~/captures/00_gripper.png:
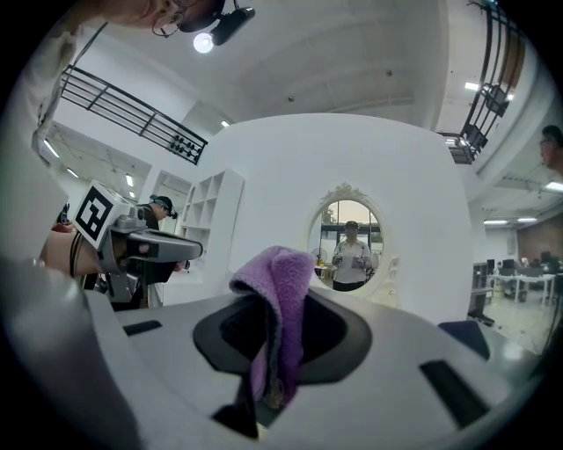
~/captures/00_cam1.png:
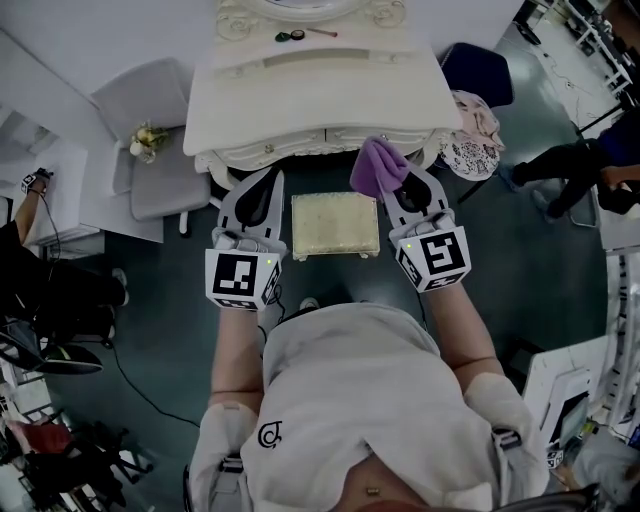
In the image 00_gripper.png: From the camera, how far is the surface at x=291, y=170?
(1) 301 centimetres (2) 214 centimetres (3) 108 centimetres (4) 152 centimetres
3
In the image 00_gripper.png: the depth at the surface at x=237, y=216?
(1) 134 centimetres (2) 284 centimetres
1
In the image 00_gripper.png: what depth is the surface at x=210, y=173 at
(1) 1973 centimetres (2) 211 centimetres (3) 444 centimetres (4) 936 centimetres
2
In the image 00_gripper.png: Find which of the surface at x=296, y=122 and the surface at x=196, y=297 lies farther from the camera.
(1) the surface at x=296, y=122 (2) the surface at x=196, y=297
1
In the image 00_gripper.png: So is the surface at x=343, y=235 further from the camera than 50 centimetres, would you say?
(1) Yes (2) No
1
